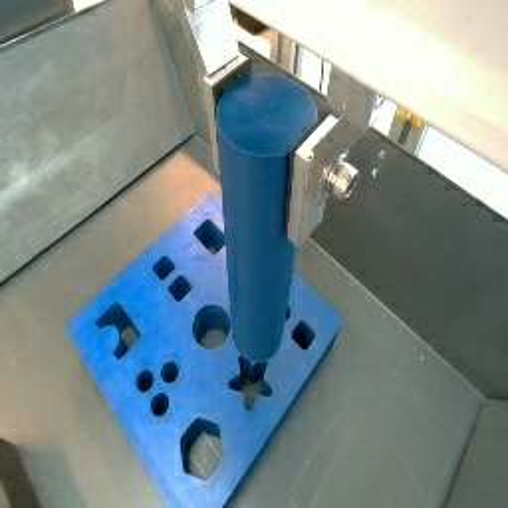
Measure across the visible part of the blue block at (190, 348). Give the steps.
Actual span: about 23.0 cm
Opposite edges: (118, 276), (274, 432)
Span in the image = sqrt((274 - 118)^2 + (432 - 276)^2) = 221 px
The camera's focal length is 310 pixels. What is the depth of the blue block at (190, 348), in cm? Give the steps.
Depth = focal length * actual span / span in the image = 310 * 23.0 / 221 = 32.3 cm
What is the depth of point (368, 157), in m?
0.36
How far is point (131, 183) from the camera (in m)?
0.52
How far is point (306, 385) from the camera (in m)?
0.37
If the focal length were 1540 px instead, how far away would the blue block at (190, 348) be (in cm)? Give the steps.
Depth = focal length * actual span / span in the image = 1540 * 23.0 / 221 = 160.3 cm
